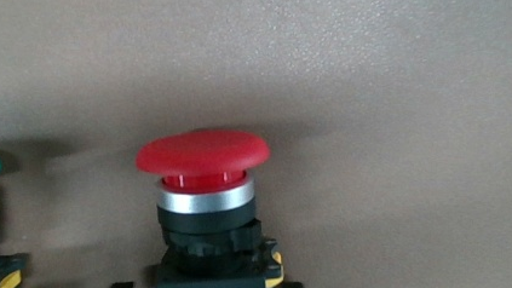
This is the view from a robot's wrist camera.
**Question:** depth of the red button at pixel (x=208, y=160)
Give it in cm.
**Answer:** 13.4

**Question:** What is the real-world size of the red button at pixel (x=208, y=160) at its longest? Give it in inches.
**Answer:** 1.5

